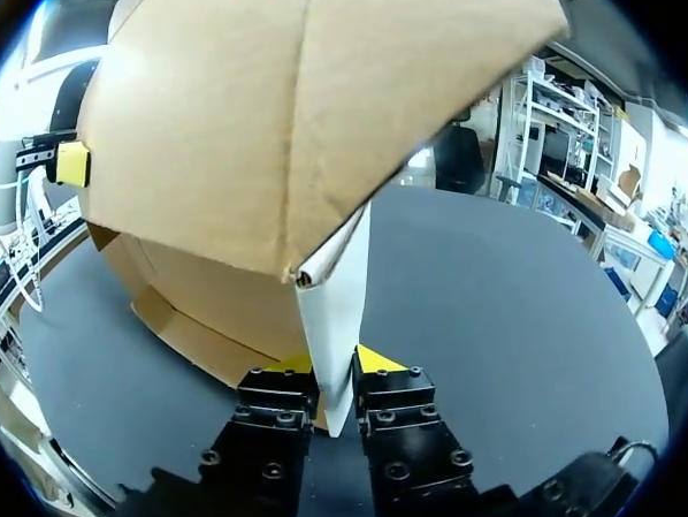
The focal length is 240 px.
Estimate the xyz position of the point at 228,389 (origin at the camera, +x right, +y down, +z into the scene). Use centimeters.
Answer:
(-8.3, 9.5, 14.2)

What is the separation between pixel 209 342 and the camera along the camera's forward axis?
159 mm

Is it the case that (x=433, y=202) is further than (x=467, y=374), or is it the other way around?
(x=433, y=202)

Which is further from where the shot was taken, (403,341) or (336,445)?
(403,341)

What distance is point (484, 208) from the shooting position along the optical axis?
0.45 meters

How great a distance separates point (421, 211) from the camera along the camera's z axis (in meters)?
0.41

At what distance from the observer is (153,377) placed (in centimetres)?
13.7

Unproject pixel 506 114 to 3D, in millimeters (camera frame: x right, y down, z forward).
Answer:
(2022, -1785, 2094)

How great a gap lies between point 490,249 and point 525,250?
0.07 meters

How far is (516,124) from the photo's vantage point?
2075mm

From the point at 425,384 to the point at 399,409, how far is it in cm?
1.5

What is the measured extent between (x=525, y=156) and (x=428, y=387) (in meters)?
2.94

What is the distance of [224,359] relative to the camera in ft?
0.49

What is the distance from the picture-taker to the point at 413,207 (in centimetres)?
42.7

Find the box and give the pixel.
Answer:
[257, 124]

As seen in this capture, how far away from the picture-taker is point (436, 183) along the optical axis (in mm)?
1438

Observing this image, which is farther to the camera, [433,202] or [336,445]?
[433,202]
